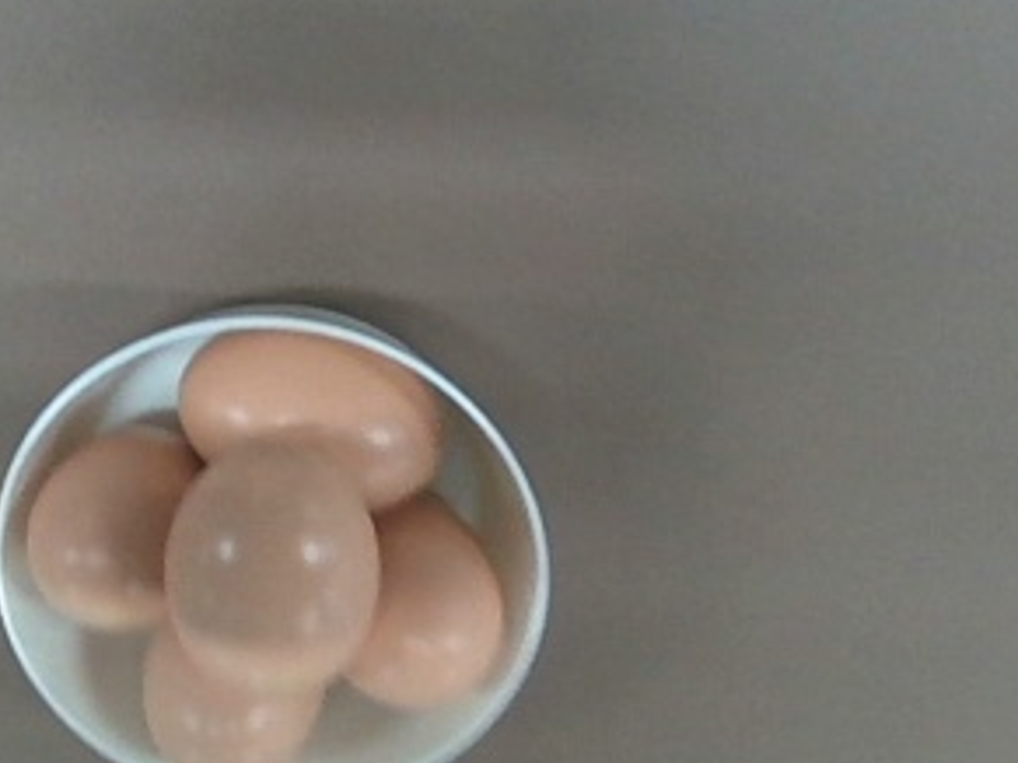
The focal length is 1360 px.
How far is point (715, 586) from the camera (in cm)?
33.5
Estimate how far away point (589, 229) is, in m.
0.305
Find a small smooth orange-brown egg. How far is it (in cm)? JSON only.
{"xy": [439, 614], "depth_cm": 28.9}
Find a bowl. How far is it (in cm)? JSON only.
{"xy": [369, 750], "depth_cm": 31.2}
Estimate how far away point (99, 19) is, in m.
0.294
